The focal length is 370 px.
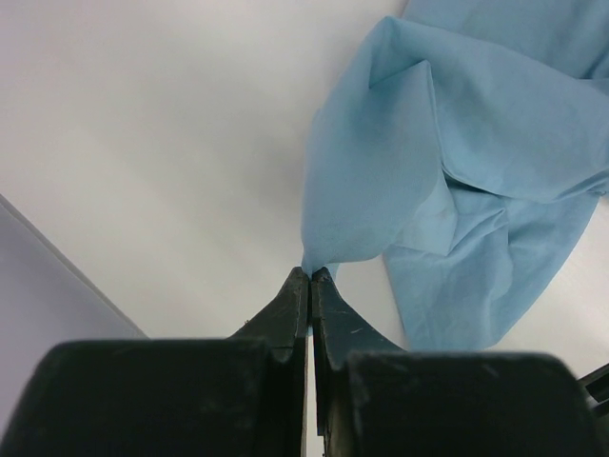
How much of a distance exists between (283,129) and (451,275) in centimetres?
18.6

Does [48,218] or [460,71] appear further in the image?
[48,218]

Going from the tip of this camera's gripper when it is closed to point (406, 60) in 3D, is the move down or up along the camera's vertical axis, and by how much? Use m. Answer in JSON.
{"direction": "up", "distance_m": 0.131}

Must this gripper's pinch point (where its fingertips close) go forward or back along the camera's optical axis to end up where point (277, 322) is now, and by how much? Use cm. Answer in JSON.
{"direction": "back", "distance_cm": 6.0}

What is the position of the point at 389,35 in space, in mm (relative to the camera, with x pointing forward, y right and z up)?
(240, 52, 126)

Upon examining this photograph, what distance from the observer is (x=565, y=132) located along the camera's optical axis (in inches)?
9.11

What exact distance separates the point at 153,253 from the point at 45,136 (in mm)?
161

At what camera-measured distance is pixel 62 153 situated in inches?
14.73

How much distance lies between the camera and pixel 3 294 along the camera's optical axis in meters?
0.409

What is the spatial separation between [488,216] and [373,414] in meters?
0.280

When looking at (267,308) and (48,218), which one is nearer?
(267,308)

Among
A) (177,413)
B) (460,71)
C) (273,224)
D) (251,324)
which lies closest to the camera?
(177,413)

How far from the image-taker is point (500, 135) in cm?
24.2

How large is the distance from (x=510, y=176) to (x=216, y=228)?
0.252 metres

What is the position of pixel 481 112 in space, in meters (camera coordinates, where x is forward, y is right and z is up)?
(0.240, 0.111, 0.075)

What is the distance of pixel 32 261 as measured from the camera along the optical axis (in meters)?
0.451

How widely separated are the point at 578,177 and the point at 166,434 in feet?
0.958

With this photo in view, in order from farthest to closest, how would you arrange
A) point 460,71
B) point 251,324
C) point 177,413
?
point 460,71 → point 251,324 → point 177,413

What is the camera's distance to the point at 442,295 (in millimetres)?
316

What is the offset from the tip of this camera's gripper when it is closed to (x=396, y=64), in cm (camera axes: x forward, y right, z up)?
(9.7, 5.7, 12.9)

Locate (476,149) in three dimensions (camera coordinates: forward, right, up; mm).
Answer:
(252, 114, 54)

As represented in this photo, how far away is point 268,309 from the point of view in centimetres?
9.8

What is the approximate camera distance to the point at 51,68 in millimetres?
349

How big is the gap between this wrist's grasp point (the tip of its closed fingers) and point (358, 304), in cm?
20.5

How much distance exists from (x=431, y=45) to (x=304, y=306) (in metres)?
0.205

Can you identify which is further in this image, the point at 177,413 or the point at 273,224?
the point at 273,224

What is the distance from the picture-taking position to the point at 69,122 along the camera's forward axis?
36.1 centimetres
